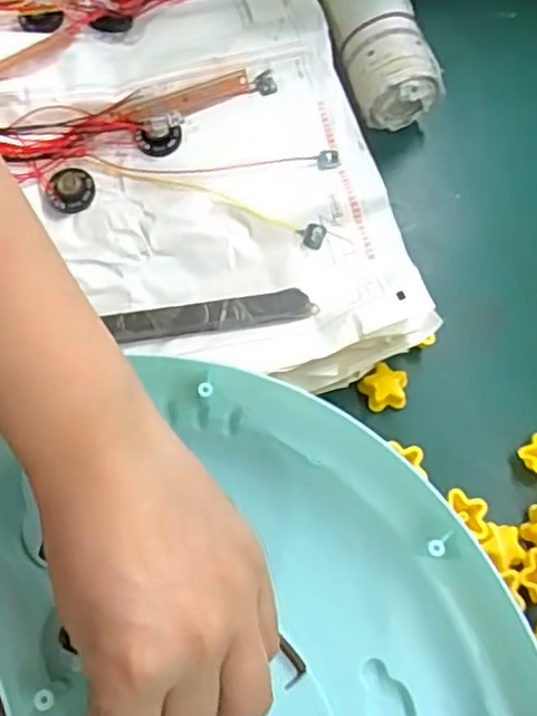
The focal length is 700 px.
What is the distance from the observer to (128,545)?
0.226m

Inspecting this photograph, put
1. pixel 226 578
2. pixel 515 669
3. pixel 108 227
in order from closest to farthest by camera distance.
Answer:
pixel 226 578, pixel 515 669, pixel 108 227

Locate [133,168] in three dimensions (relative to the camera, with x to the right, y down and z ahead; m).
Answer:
(-0.079, -0.111, 0.405)

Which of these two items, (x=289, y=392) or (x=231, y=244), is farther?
(x=231, y=244)

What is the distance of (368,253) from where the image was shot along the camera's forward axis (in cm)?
39.3

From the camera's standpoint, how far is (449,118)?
0.466m

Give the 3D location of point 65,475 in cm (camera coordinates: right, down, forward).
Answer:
(-6.9, 4.0, 23.5)

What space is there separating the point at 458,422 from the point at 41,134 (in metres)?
0.288

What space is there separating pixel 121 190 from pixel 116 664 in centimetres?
27.4

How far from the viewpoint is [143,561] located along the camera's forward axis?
22.4 cm

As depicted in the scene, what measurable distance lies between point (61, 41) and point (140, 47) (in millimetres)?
47

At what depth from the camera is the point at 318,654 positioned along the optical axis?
0.965 ft

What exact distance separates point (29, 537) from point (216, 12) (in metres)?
0.337

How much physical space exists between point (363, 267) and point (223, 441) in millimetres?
139

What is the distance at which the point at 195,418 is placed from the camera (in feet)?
1.016

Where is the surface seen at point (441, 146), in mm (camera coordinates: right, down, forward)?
(113, -138, 463)

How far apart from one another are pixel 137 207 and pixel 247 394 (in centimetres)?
15.9

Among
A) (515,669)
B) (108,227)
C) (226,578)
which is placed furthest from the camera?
(108,227)

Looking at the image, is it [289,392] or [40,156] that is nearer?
[289,392]

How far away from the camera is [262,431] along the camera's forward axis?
0.305 meters

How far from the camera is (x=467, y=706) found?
28.5 centimetres

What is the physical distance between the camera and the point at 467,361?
0.417m

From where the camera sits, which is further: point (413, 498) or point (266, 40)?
point (266, 40)
